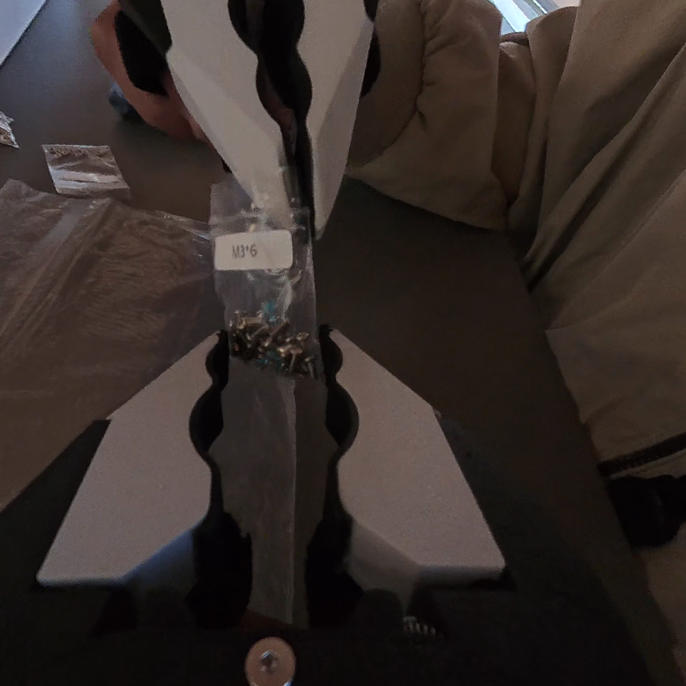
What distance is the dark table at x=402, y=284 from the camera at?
28.9 cm.
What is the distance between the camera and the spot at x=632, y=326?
25.9 cm.
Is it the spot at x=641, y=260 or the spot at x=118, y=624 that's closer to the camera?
The spot at x=118, y=624.
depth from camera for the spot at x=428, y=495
7.8 cm.
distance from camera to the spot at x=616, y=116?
29.0 cm.
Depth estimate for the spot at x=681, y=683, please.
18.6 cm.
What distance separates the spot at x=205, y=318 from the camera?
21.4 cm.
